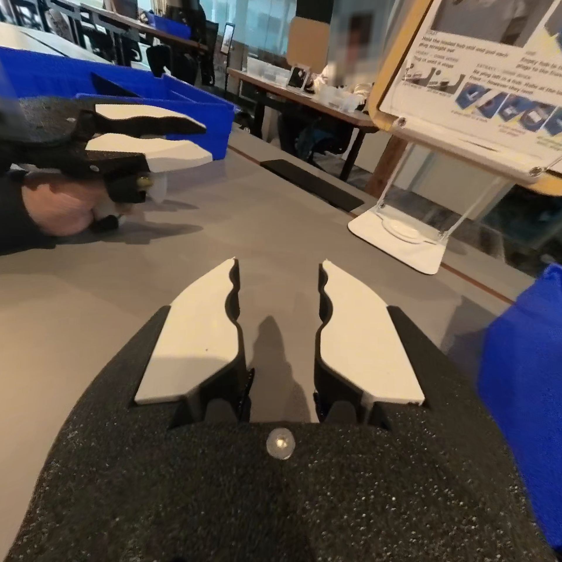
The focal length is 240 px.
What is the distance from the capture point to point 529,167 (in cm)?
31.3

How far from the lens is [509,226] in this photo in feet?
9.74

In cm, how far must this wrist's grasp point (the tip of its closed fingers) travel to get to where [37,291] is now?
21.1

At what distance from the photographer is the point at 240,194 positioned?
419 mm

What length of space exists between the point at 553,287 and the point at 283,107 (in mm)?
2042

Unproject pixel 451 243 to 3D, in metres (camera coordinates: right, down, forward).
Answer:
(0.364, -0.080, 0.504)

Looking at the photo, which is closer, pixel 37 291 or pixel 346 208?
pixel 37 291

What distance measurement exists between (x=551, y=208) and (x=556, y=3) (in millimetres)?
3740

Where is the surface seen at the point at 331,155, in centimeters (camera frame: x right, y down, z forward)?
(81.2, -202.9, 381.4)

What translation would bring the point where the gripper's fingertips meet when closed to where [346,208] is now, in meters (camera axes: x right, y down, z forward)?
(0.138, -0.141, 0.352)

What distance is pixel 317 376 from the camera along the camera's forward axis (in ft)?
0.24

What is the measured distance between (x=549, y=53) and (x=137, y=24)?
3.36 m

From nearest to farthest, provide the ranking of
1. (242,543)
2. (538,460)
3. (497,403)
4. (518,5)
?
(242,543) < (538,460) < (497,403) < (518,5)

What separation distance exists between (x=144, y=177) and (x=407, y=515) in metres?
0.25

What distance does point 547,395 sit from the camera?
0.485 feet

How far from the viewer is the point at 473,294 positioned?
1.221 ft

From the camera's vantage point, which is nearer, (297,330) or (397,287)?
(297,330)

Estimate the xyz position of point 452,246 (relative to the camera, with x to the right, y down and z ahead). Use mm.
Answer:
(357, -71, 491)

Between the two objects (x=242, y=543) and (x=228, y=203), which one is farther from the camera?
(x=228, y=203)

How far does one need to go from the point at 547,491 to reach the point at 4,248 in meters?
0.41

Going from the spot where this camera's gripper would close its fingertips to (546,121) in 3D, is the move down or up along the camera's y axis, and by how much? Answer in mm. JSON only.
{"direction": "up", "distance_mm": 199}

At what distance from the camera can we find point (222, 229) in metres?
0.33

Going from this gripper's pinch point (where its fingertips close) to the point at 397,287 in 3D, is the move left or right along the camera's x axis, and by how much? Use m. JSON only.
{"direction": "right", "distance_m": 0.164}

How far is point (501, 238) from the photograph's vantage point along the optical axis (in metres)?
2.89

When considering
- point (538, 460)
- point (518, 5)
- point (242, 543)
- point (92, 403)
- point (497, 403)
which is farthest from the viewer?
point (518, 5)

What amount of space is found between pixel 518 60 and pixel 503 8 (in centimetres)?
6.9

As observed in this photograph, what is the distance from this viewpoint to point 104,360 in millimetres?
172
